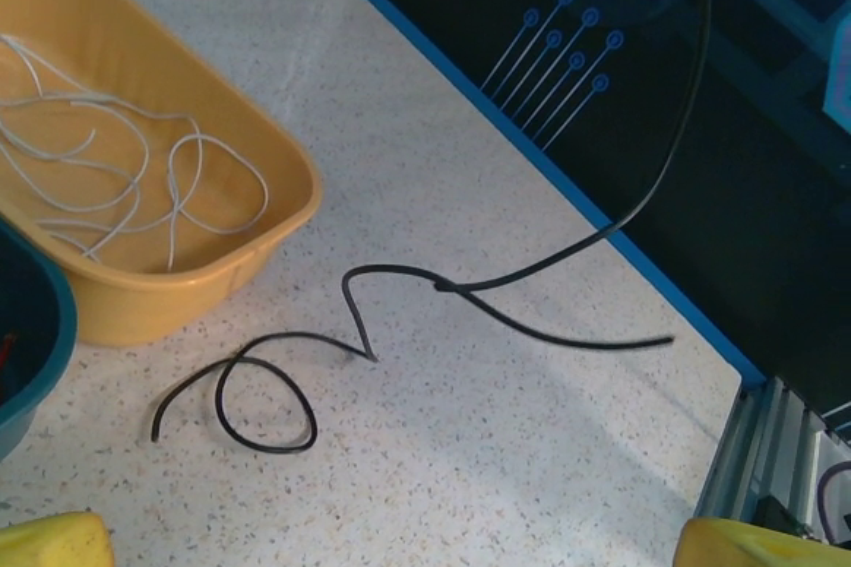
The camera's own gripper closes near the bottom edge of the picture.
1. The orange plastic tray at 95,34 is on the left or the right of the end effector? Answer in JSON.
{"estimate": "left"}
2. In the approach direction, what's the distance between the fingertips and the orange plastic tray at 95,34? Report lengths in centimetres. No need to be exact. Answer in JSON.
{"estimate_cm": 31}
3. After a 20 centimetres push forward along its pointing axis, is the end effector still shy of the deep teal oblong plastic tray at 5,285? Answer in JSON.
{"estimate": false}
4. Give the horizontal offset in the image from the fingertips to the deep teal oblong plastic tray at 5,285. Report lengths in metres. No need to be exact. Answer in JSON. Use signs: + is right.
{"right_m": -0.15}
